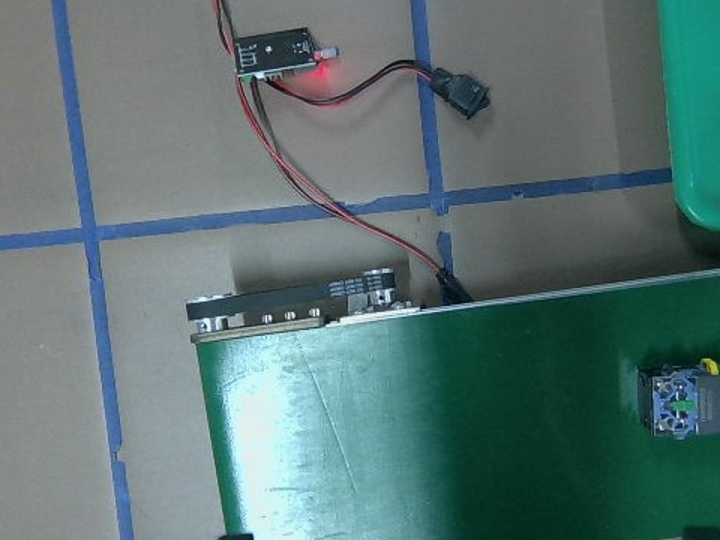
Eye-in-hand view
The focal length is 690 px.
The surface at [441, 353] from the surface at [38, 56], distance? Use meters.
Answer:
I get 0.343 m.
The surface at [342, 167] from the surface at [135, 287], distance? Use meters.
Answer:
I get 0.166 m.
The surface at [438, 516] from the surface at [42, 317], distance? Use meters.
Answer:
I get 0.307 m.
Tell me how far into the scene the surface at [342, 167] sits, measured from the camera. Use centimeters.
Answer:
Approximately 47.2 cm.
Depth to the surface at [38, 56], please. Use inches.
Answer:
The camera is 19.5 in from the surface at [38, 56].
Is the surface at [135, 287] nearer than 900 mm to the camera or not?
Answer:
Yes
